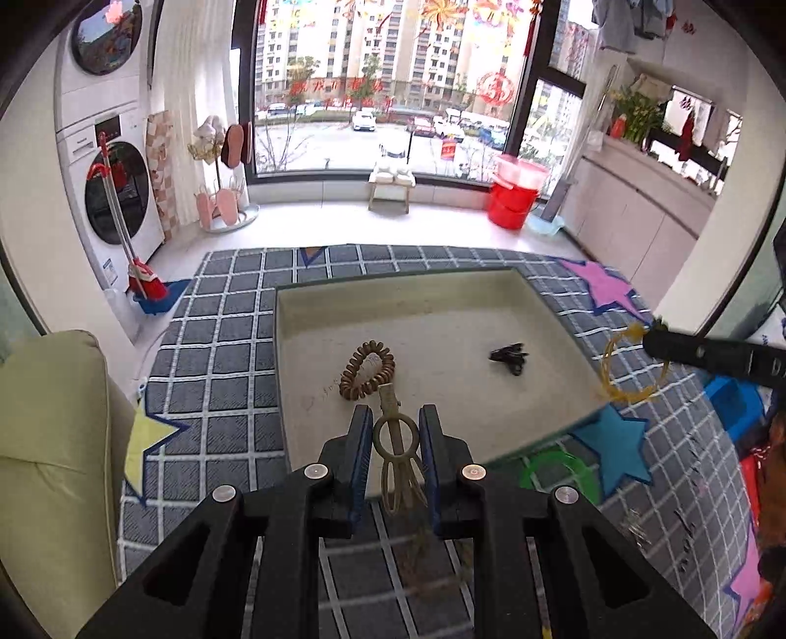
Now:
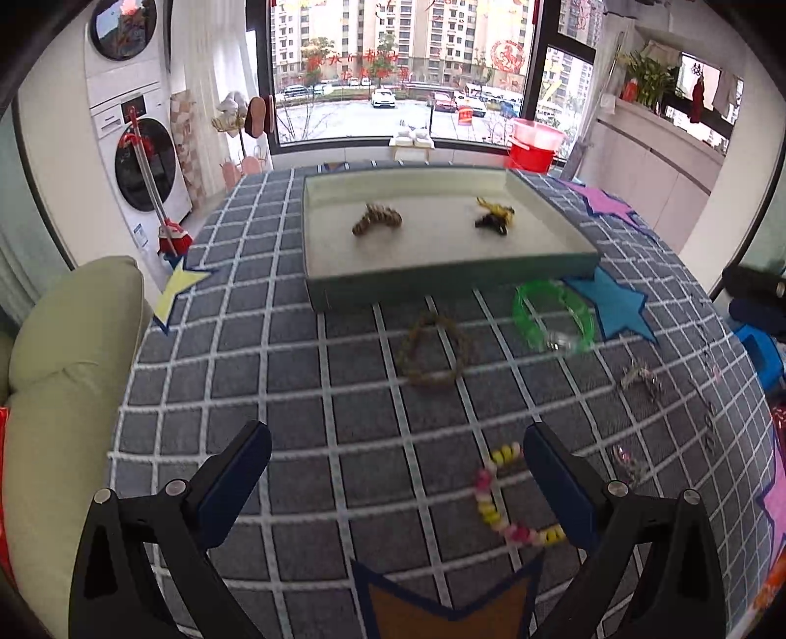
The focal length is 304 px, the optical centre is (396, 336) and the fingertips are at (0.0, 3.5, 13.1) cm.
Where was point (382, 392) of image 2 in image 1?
[389, 603]
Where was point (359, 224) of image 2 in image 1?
[346, 383]
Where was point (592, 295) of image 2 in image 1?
[596, 443]
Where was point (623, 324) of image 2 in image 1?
[622, 472]
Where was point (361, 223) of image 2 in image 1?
[349, 380]
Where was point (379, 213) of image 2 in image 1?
[370, 361]
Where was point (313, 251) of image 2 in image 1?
[291, 417]
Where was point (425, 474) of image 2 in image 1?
out of view
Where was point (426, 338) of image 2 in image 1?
[428, 547]
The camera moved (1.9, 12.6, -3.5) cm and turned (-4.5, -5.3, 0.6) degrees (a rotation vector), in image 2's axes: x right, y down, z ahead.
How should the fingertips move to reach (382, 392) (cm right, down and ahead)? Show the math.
In image 1: (389, 603)
Lens distortion: too large to triangulate
Depth by eye ≈ 18.7 cm
Right of the camera = (x − centre x) × depth / focal length = (382 − 396) × 18.7 / 304 = -0.9 cm
Down from the camera = (y − centre y) × depth / focal length = (392 − 336) × 18.7 / 304 = 3.4 cm
From the fingertips = (right, down, depth) − fingertips = (-0.9, 3.4, 18.7) − (0.0, 3.5, 13.1) = (-0.9, -0.1, 5.6) cm
If I closed now, would that point be between the fingertips? no
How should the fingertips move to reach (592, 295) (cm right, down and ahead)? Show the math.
In image 1: (596, 443)
Lens distortion: too large to triangulate
Depth by eye ≈ 25.8 cm
Right of the camera ≈ 19.7 cm
Down from the camera ≈ -4.1 cm
From the fingertips = (right, down, depth) − fingertips = (19.7, -4.1, 25.8) − (0.0, 3.5, 13.1) = (19.7, -7.6, 12.7) cm
If I closed now, would that point be between the fingertips? no
